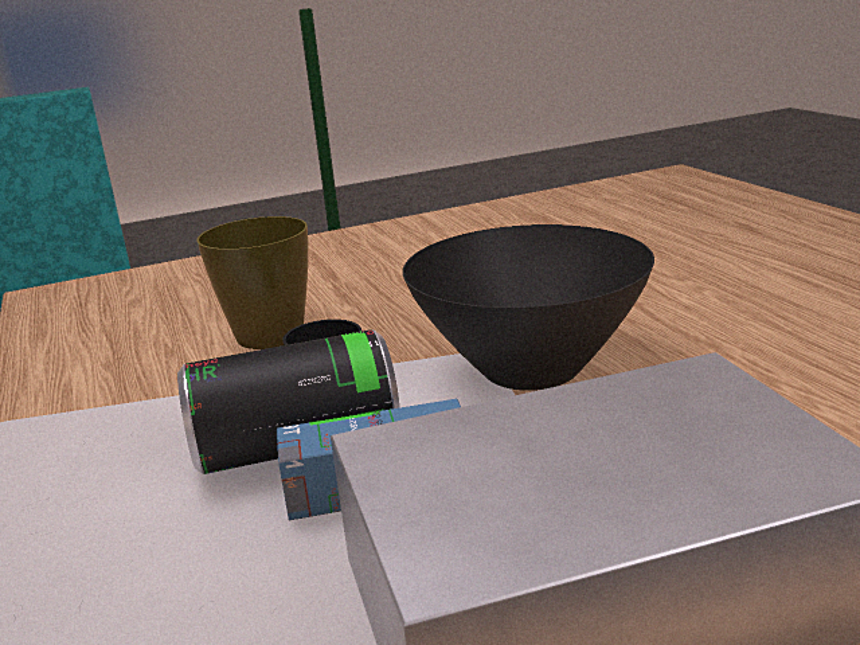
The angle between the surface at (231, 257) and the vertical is 4°.
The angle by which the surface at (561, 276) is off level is 58°.
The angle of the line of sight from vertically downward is 68°.
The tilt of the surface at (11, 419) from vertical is 87°.
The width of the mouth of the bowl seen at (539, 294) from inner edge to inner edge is 16.4 cm.
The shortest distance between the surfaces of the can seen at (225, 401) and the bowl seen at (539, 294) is 3.5 cm.
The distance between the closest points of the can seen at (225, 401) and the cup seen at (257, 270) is 12.3 cm.
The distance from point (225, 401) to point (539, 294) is 26.3 cm.
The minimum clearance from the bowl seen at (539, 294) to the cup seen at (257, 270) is 10.1 cm.
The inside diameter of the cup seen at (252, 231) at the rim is 8.2 cm.
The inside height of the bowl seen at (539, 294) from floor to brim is 7.6 cm.
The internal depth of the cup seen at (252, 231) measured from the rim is 8.1 cm.
